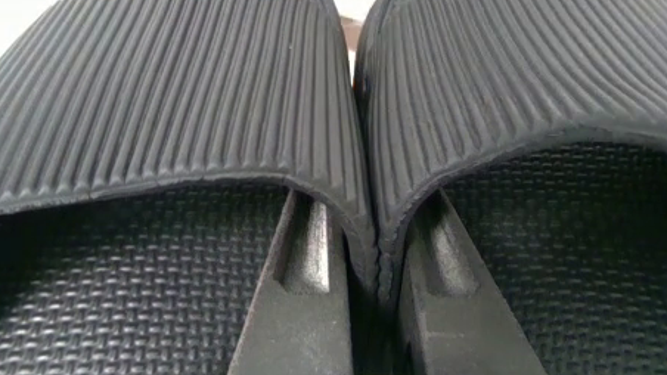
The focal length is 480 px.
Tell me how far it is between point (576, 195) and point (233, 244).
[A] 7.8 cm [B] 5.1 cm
A
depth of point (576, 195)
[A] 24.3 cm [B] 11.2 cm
B
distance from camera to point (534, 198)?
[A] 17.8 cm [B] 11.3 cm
B
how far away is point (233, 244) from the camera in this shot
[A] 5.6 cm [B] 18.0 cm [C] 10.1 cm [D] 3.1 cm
C
